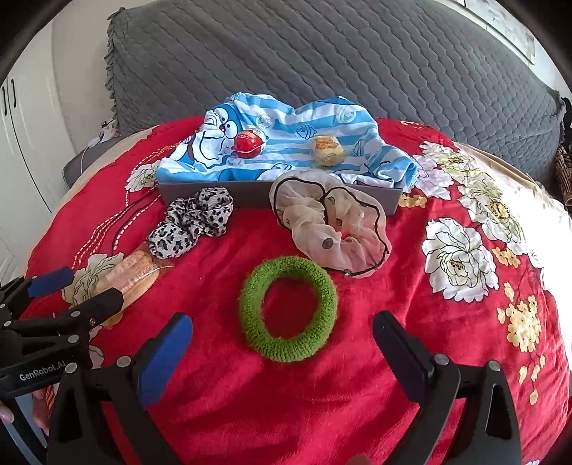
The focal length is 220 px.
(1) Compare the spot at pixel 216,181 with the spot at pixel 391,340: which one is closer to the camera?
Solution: the spot at pixel 391,340
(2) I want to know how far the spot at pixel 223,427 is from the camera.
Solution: 0.100 m
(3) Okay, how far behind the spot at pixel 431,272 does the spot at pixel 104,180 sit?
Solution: 0.137 m
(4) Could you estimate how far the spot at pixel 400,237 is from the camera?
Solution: 0.202 m
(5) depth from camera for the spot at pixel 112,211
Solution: 0.255 m
